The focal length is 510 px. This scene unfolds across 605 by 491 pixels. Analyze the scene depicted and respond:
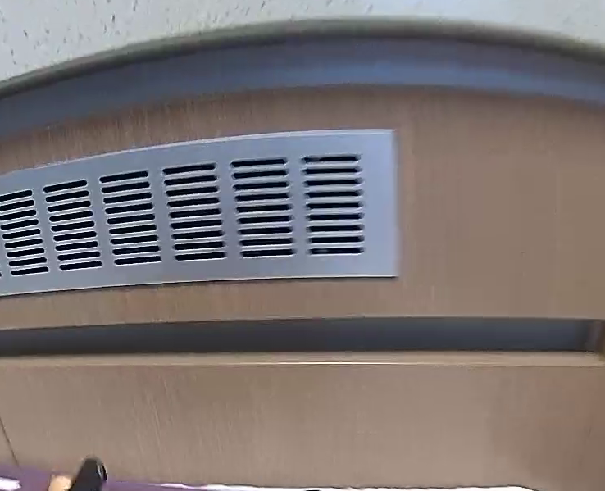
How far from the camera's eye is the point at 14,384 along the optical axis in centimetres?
30.9

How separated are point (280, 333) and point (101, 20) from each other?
0.203 m

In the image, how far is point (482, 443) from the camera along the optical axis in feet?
0.993

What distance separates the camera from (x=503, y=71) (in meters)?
0.247

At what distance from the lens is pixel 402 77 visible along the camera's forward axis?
251 millimetres

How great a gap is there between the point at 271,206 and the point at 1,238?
170 mm

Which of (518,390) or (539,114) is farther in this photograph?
(518,390)

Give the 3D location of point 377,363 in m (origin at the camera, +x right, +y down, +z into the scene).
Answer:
(0.046, 0.068, 0.294)

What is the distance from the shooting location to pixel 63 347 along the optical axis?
1.014ft

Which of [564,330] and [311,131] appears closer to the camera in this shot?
[311,131]

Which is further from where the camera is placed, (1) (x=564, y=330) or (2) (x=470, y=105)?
(1) (x=564, y=330)

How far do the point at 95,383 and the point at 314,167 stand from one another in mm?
198

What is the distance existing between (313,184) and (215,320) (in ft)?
0.335

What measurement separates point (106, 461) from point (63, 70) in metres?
0.270

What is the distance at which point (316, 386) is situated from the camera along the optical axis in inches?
11.73

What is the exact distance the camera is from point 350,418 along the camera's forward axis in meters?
0.302

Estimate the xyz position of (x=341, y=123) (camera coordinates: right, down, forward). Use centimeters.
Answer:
(2.2, -6.4, 25.9)

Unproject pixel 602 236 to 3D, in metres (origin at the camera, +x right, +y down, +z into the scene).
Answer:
(0.181, -0.017, 0.265)

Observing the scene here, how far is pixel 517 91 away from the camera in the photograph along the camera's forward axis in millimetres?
249

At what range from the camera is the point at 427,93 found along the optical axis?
0.829 feet

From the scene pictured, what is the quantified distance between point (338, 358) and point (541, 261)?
0.136m
